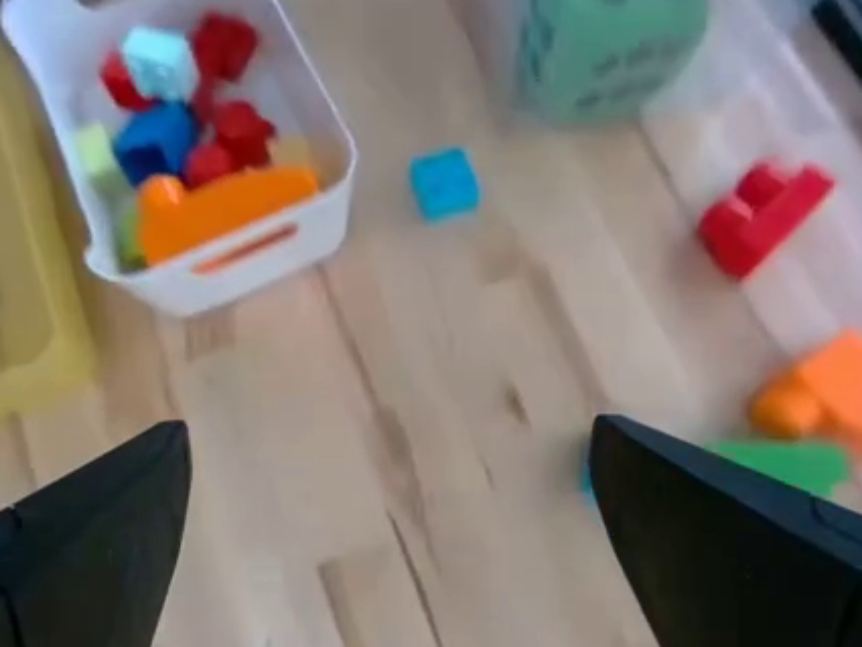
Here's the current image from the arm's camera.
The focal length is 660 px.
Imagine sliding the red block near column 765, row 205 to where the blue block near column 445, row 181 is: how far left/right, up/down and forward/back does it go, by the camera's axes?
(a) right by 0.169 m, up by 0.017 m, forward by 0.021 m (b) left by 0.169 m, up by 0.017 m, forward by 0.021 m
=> b
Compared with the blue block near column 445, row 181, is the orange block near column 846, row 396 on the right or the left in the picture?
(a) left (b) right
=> b
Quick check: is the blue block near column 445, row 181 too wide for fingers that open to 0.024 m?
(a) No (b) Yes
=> b
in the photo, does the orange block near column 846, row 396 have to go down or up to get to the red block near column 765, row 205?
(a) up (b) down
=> a
